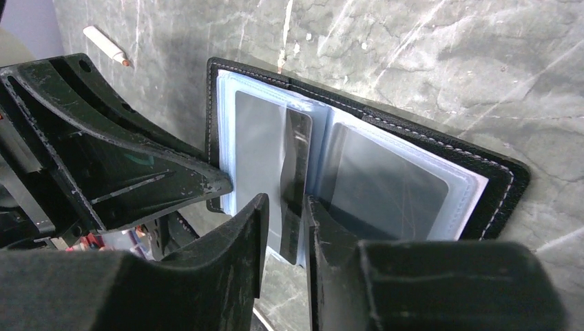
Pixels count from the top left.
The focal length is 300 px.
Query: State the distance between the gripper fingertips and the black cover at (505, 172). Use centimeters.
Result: 9.3
